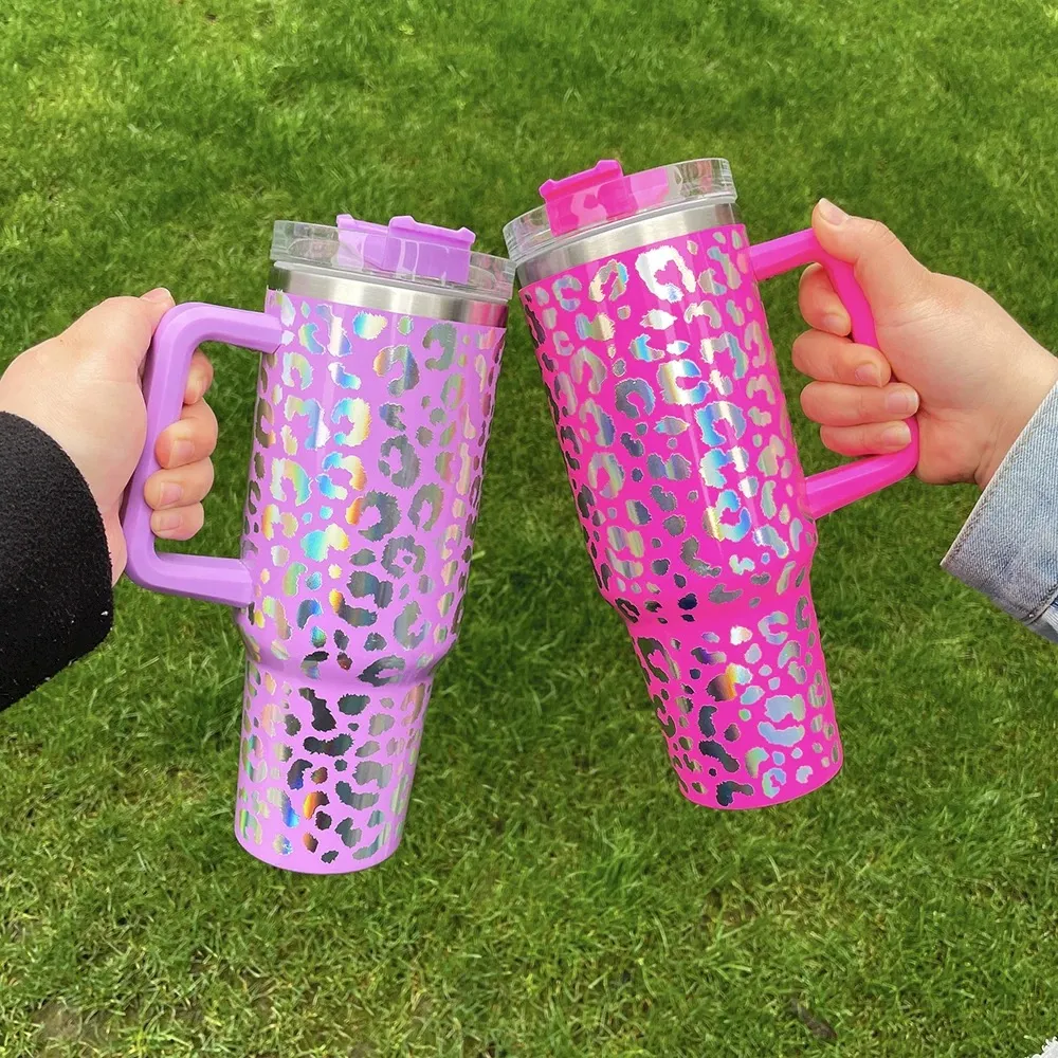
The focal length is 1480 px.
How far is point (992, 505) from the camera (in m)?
0.65
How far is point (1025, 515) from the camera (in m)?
0.65
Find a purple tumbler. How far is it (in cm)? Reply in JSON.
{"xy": [340, 517], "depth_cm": 59.6}
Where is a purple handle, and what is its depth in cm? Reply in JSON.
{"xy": [164, 414], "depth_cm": 60.6}
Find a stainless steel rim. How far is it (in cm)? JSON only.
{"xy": [383, 296], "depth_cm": 57.8}
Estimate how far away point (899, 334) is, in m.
0.69
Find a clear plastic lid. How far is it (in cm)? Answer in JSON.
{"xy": [397, 254], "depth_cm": 58.3}
